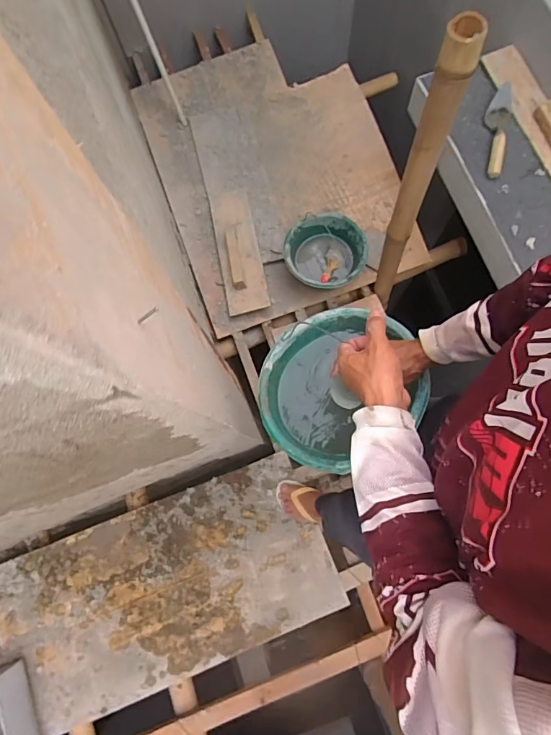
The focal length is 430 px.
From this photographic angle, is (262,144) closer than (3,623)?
No

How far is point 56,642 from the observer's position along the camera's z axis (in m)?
1.251

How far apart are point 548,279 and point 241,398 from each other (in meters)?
0.997

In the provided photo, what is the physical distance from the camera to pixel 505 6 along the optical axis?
117.9 centimetres

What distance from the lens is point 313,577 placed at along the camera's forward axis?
4.204 feet

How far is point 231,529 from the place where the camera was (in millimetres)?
1333

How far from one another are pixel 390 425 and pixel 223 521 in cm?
101.4

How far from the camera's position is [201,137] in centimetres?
170.2

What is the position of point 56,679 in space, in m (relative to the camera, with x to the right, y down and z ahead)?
(-0.619, 0.882, 1.225)

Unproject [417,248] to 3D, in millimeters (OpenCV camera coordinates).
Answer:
(506, -424, 1548)

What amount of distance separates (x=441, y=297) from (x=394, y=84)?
3.671ft

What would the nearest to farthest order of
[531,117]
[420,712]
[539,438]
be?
[539,438] < [420,712] < [531,117]

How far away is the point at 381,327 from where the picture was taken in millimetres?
503

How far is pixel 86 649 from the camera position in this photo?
4.079 ft

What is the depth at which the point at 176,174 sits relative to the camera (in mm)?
1680

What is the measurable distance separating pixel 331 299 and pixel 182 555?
984mm

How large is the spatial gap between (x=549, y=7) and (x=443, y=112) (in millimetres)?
774

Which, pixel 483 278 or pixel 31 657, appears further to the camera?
pixel 483 278

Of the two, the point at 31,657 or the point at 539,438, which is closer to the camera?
the point at 539,438

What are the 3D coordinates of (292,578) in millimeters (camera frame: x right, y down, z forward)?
(50, 625, 1284)

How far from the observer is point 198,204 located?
1.657 m

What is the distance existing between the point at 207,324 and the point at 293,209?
1.817ft

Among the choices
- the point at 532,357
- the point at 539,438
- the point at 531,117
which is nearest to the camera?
the point at 539,438
